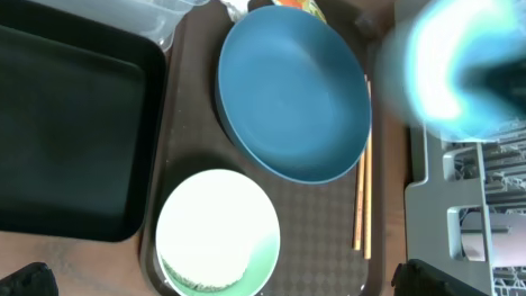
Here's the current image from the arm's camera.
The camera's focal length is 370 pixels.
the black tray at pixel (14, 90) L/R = Left
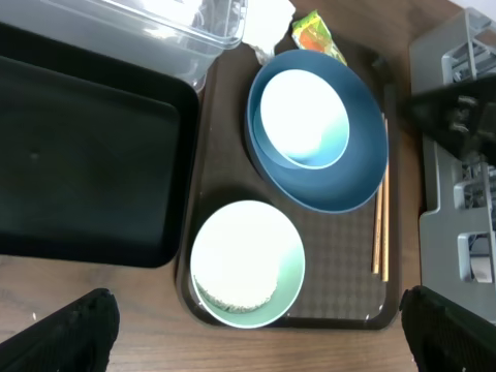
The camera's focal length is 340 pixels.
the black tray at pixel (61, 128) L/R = Left
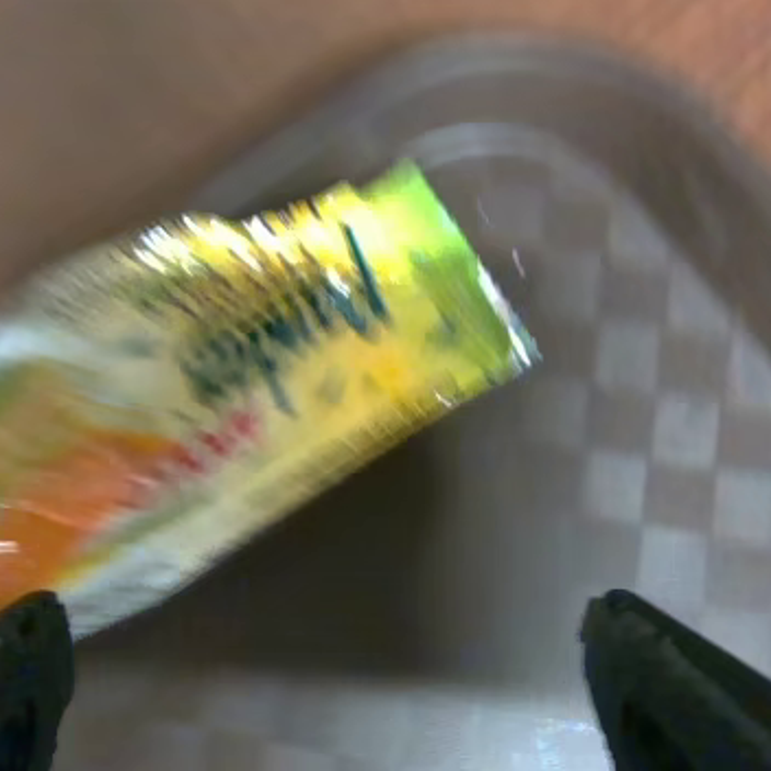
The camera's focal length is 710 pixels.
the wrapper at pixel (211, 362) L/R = Left
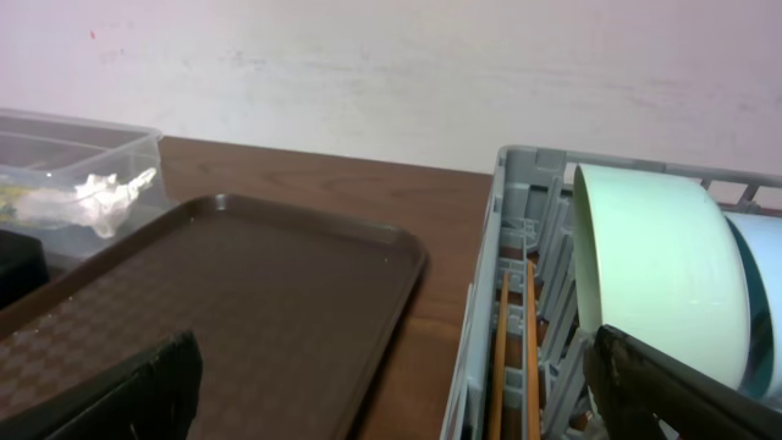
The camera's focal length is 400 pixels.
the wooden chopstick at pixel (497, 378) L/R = Right
